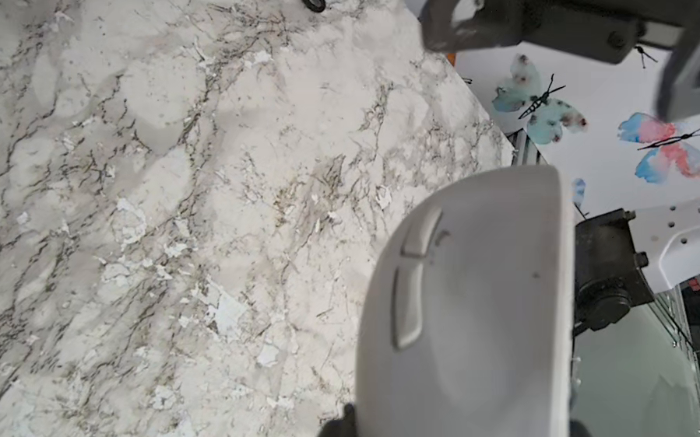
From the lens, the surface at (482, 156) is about 0.649 m away.
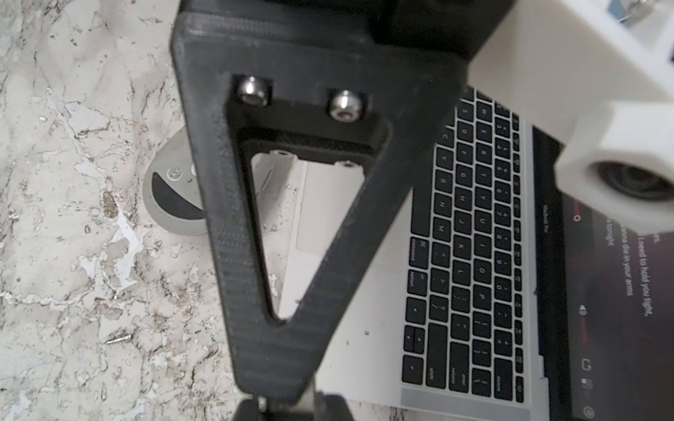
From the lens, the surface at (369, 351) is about 0.299 m away.
